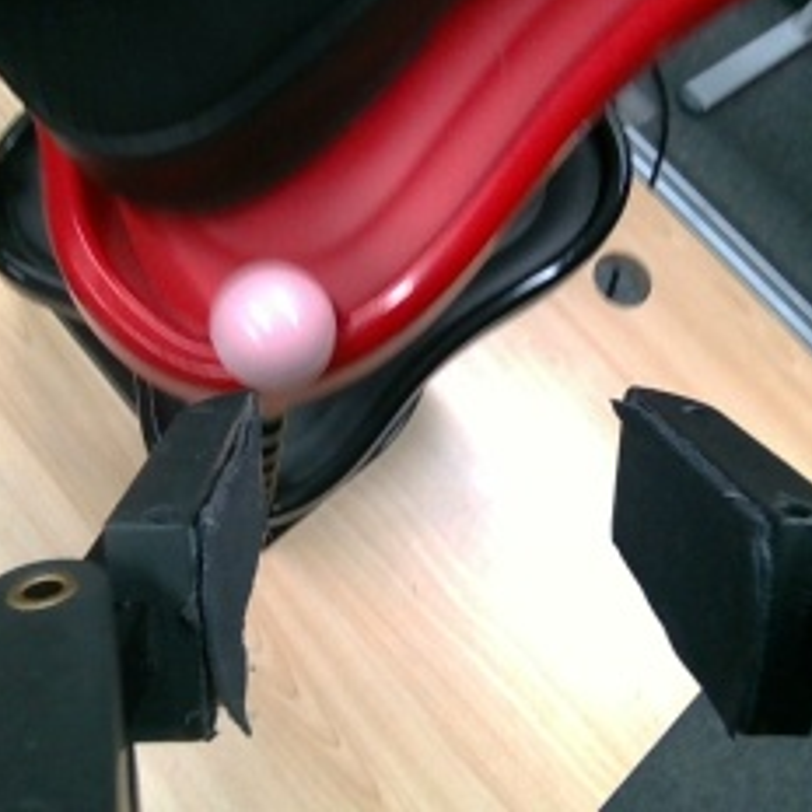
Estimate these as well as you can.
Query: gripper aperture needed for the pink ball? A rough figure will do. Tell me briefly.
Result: Something like 3 centimeters.
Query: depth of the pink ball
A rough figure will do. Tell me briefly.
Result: Around 19 centimeters.
